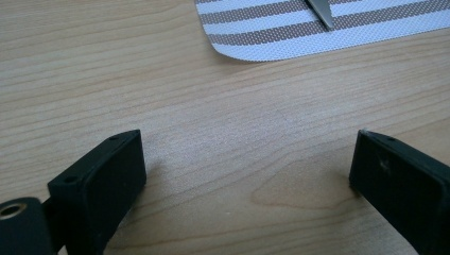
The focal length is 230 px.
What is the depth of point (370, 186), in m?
0.078
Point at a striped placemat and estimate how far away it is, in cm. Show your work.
Position in the image: (263, 30)
Edges: (205, 30), (431, 30)
Size in the image = 431 - 205 = 226 px
Physical size ≈ 13.8 cm
Depth = focal length · physical size / size in the image = 230 · 13.8 / 226 = 14.0 cm
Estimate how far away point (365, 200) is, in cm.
9.5
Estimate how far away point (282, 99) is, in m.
0.118
